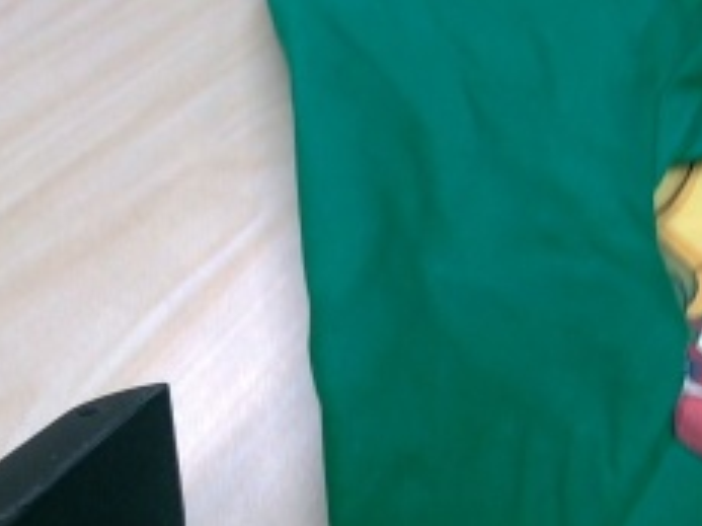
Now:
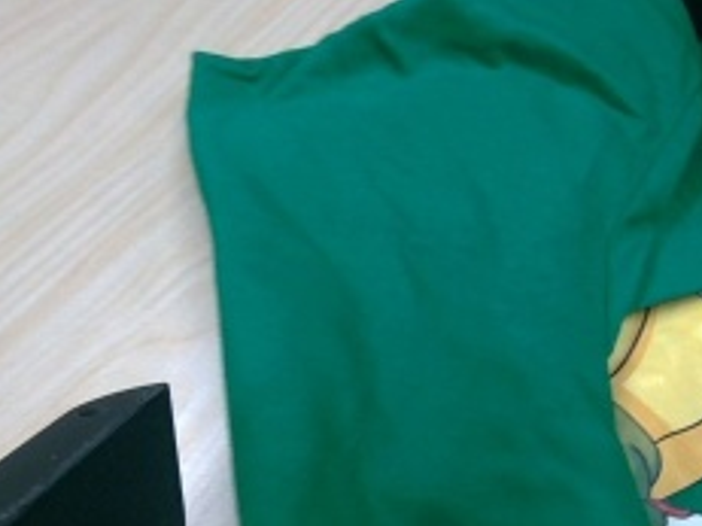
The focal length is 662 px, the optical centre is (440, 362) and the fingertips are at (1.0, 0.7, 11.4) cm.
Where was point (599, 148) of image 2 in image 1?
[656, 8]
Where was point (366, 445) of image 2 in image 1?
[426, 237]
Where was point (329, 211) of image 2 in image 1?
[400, 46]
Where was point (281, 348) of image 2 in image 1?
[352, 151]
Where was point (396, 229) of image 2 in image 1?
[461, 66]
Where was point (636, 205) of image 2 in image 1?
[688, 66]
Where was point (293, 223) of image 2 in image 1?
[366, 53]
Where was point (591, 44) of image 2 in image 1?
out of view
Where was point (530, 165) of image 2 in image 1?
[589, 20]
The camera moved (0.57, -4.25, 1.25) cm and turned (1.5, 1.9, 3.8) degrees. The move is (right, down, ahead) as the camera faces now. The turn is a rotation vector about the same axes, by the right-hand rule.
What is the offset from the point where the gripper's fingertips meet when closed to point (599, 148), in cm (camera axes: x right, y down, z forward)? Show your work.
Same point in image 1: (656, 8)
Lens distortion: small
Corrected for the turn = (656, 8) rotated by (-1.5, -1.9, -3.8) degrees = (607, 21)
Parallax in y = 21 - 148 = -127 px
Pixels from centre = 21 - 362 = -341 px
Depth = (focal length * move down - pixels from centre * move ahead) / parallax = (662 * (-4.25) - (-341) * 1.25) / (-127) = (-2813.5 - (-426.25)) / (-127) = -2387.25 / (-127) = 18.8 cm
Right of the camera = (x - centre x) * depth / focal length = (599 - 440) * 18.8 / 662 = 4.5 cm
Down from the camera = (y - centre y) * depth / focal length = (148 - 362) * 18.8 / 662 = -6.1 cm
Offset = (right, down, depth) - fingertips = (4.5, -6.1, 18.8) - (1.0, 0.7, 11.4) = (3.5, -6.8, 7.4) cm
If I closed now, would that point be between the fingertips? no
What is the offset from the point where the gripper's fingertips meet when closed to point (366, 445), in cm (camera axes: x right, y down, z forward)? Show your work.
Same point in image 1: (426, 237)
Lens distortion: small
Corrected for the turn = (426, 237) rotated by (-1.5, -1.9, -3.8) degrees = (396, 257)
Parallax in y = 257 - 445 = -188 px
Pixels from centre = 257 - 362 = -105 px
Depth = (focal length * move down - pixels from centre * move ahead) / parallax = (662 * (-4.25) - (-105) * 1.25) / (-188) = (-2813.5 - (-131.25)) / (-188) = -2682.25 / (-188) = 14.3 cm
Right of the camera = (x - centre x) * depth / focal length = (366 - 440) * 14.3 / 662 = -1.6 cm
Down from the camera = (y - centre y) * depth / focal length = (445 - 362) * 14.3 / 662 = 1.8 cm
Offset = (right, down, depth) - fingertips = (-1.6, 1.8, 14.3) - (1.0, 0.7, 11.4) = (-2.6, 1.1, 2.9) cm
If I closed now, would that point be between the fingertips? no
